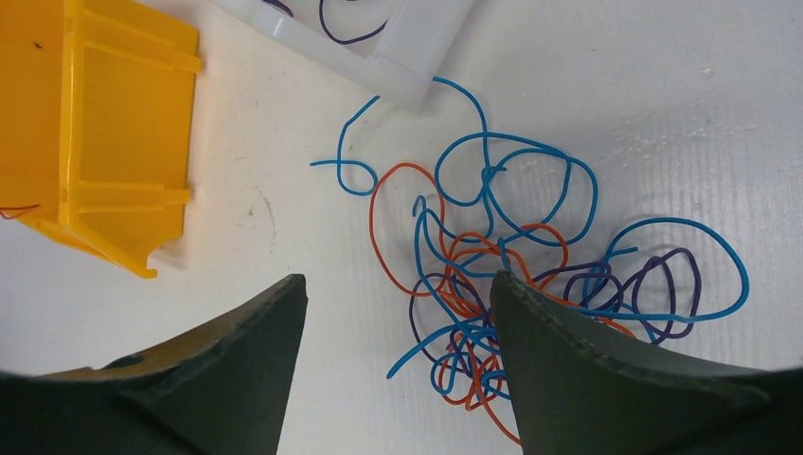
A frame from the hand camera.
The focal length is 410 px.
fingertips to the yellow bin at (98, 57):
8.3 inches
